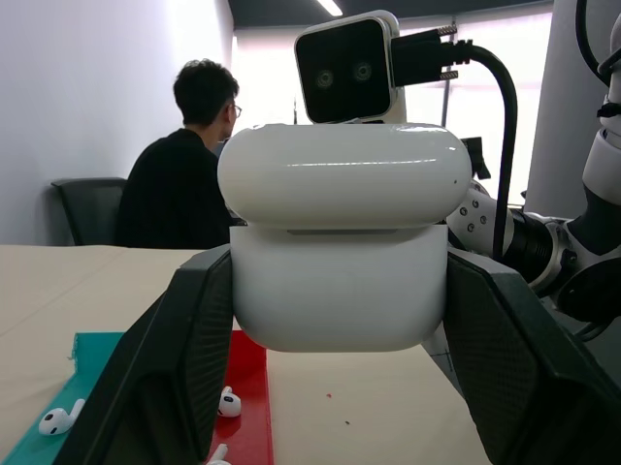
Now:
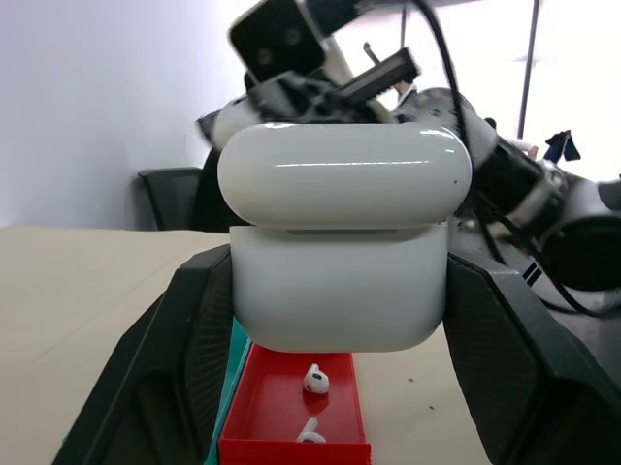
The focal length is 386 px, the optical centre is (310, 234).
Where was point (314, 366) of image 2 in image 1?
[227, 389]
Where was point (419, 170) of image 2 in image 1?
moved
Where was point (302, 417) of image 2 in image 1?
[212, 443]
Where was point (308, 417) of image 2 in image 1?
[217, 443]
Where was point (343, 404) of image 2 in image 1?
[257, 427]
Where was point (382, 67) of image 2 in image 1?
moved
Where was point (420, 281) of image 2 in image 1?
moved
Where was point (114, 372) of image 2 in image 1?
on the gripper
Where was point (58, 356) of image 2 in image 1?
out of view
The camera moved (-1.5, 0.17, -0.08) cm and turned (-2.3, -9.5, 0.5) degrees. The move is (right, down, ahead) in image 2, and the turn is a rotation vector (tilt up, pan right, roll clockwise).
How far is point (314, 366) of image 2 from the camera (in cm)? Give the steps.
Same point in image 1: (227, 389)
Lens distortion: small
Corrected for the turn = (227, 389) rotated by (2.3, 9.5, -0.5) degrees = (294, 369)
Parallax in x = 294 - 314 = -20 px
Pixels from centre = 294 - 310 = -16 px
Depth = (focal length * move right - pixels from centre * move ahead) / parallax = (386 * (-1.5) - (-16) * (-0.08)) / (-20) = (-579 - 1.28) / (-20) = -580.28 / (-20) = 29.0 cm
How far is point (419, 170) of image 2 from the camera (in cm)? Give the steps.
Same point in image 1: it moved, so can't triangulate
Depth ≈ 7.7 cm
